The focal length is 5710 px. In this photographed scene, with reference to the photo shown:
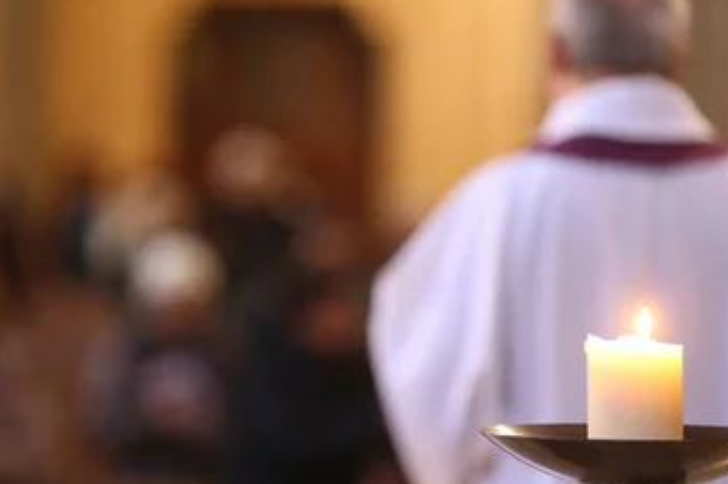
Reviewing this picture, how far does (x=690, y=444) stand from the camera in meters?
6.19

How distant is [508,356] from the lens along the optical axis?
9361mm

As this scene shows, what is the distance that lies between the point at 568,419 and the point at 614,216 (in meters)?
0.35

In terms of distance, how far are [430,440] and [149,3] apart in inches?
1222

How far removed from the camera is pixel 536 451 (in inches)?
250

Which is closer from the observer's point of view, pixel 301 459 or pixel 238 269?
pixel 301 459

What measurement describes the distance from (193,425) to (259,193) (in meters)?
13.6

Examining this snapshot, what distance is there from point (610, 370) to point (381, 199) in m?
34.5

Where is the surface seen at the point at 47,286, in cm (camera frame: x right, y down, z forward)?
(-168, 24, 3031)

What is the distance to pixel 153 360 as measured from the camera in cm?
1871

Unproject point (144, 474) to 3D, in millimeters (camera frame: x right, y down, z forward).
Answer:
(-695, 738, 18095)

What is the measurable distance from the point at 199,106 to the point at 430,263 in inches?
1232

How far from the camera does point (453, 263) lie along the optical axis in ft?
31.0

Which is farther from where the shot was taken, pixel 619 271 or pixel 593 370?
pixel 619 271

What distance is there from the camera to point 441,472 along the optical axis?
31.2ft

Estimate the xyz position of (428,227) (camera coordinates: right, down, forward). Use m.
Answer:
(0.11, -0.03, 9.67)

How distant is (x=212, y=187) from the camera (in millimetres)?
39935

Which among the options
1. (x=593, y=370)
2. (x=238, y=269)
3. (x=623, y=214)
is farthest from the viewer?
(x=238, y=269)

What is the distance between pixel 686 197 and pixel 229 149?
86.8ft

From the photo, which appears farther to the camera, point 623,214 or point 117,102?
point 117,102

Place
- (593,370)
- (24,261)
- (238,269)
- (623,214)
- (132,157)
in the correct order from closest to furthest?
(593,370)
(623,214)
(24,261)
(238,269)
(132,157)

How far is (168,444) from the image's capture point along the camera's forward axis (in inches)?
720

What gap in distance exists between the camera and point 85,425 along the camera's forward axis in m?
20.8
